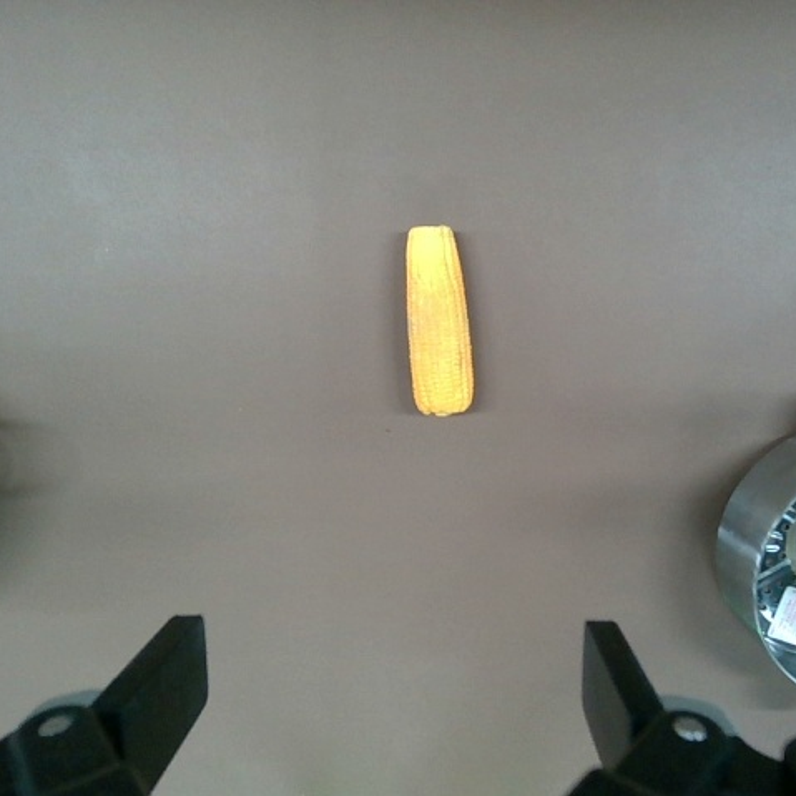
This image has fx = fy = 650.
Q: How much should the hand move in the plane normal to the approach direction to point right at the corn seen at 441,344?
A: 1.3 centimetres right; 6.4 centimetres up
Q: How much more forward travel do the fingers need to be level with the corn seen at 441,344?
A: 36.3 centimetres
